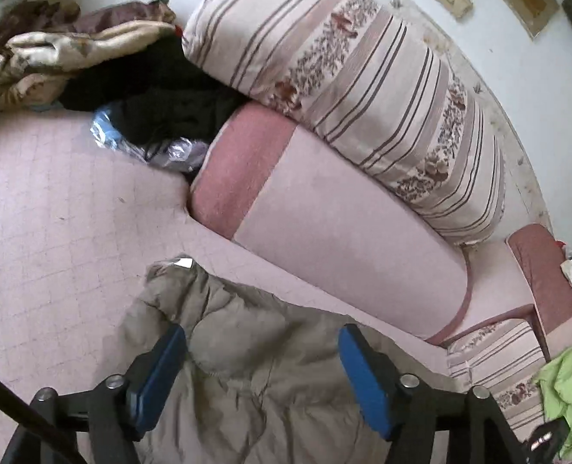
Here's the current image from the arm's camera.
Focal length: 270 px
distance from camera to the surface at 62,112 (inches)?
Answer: 13.3 inches
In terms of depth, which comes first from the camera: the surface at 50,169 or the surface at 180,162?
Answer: the surface at 50,169
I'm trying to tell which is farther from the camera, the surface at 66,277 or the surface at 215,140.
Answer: the surface at 215,140
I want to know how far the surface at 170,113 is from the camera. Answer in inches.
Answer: 16.5 inches
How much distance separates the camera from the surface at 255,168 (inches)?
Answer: 16.6 inches
